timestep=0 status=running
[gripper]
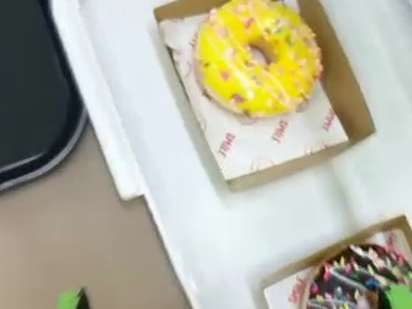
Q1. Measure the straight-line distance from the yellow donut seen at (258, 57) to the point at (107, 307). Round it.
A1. 7 inches

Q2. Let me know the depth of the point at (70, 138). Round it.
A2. 12 inches

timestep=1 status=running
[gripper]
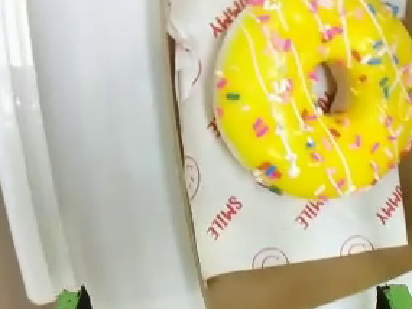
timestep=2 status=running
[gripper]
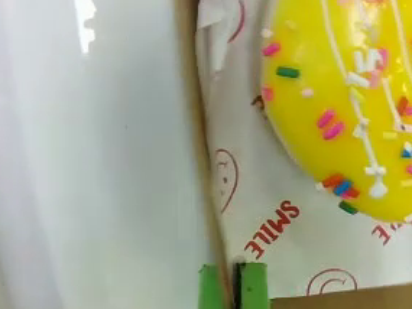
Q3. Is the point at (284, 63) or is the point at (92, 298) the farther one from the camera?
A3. the point at (92, 298)

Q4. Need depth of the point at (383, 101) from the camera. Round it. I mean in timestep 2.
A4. 5 inches

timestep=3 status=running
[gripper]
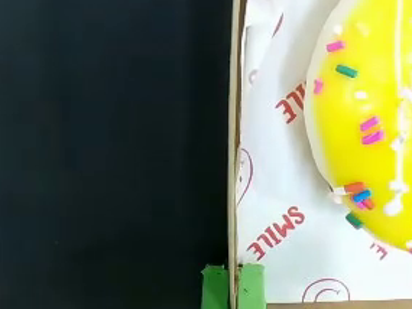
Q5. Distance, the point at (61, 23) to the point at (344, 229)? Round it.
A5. 4 inches

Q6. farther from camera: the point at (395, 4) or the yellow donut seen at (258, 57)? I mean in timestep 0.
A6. the point at (395, 4)

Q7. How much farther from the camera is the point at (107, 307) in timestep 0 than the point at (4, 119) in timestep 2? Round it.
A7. 6 inches

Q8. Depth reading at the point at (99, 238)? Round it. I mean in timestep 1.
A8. 8 inches

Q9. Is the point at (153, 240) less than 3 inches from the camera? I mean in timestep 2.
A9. no

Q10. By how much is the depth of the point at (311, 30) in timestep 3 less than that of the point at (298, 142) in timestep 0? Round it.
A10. 8 inches

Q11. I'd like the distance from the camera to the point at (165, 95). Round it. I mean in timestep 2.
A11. 6 inches

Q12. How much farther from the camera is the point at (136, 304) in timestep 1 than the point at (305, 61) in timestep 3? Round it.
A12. 3 inches

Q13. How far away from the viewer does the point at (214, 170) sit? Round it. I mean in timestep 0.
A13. 13 inches

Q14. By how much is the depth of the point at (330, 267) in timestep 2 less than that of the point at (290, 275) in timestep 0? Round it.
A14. 6 inches

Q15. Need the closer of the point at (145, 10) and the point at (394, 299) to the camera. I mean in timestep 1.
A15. the point at (394, 299)

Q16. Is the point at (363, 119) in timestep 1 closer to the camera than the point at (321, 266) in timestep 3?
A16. no

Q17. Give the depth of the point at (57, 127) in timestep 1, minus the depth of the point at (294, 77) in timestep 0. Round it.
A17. -4 inches

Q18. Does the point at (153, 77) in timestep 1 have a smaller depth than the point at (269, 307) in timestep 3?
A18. no

